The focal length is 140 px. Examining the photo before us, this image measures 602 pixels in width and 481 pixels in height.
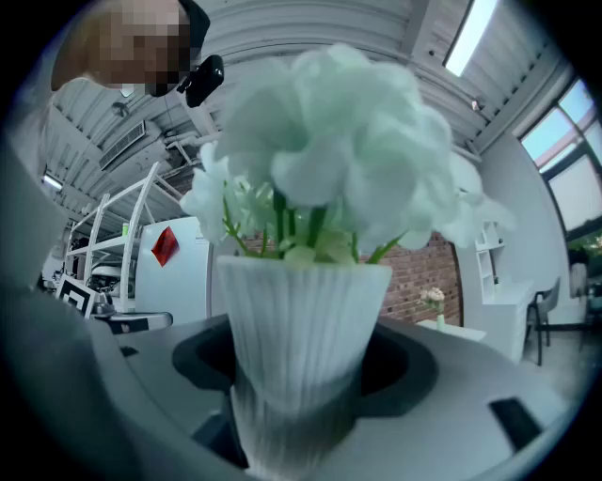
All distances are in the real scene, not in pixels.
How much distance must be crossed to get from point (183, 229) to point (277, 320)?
2.445 ft

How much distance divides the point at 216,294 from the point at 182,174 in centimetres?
182.7

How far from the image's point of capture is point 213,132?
1031mm

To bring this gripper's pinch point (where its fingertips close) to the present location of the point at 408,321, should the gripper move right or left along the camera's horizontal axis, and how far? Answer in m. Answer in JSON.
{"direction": "right", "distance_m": 0.930}

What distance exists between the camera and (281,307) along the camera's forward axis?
5.5 cm

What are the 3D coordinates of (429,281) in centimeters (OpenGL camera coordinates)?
(120.1, -38.1, -104.4)

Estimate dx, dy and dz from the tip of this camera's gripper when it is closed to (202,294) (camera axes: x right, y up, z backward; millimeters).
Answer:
(-391, -163, -378)

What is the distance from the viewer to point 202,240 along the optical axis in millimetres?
544

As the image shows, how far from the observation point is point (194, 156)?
121.9cm

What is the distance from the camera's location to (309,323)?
0.056 metres

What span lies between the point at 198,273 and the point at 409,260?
1.532 metres

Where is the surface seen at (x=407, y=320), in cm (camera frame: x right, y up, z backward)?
(91.2, -68.9, -95.9)

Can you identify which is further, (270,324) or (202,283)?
(202,283)

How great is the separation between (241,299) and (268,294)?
16 millimetres

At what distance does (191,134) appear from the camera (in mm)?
1043

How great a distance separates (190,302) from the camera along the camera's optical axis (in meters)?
0.473

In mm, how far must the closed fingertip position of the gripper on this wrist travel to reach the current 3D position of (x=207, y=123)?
1838

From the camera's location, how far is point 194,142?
3.361ft

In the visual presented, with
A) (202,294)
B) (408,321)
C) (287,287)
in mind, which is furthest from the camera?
(408,321)

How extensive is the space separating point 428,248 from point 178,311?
75.83 inches

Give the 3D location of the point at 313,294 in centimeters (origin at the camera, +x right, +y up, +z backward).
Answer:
(0.5, -2.1, -5.4)

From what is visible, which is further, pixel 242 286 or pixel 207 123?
pixel 207 123

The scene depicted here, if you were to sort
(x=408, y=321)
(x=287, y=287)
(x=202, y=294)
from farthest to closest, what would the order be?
1. (x=408, y=321)
2. (x=202, y=294)
3. (x=287, y=287)

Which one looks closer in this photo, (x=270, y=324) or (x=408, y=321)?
(x=270, y=324)

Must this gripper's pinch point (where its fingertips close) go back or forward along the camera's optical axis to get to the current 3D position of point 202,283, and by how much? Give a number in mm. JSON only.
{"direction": "forward", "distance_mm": 389}

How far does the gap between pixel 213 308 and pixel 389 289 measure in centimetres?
124.1

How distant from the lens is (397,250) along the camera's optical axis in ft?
3.735
